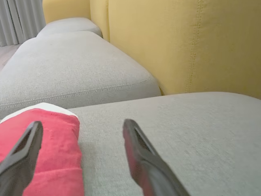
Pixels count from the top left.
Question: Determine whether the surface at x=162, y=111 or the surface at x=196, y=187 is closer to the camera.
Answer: surface at x=196, y=187

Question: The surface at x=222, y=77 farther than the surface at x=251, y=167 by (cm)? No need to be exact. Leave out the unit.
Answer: 32

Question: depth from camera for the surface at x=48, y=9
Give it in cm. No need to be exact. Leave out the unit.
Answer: 247

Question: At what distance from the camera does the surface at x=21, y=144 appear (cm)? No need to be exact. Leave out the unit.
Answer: 8

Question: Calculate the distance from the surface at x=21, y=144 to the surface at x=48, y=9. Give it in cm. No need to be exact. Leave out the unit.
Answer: 284

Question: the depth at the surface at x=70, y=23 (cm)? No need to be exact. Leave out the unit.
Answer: 197

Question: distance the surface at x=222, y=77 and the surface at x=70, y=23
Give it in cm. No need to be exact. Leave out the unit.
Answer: 177

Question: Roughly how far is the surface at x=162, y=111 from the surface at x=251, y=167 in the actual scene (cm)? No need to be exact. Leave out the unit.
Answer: 15

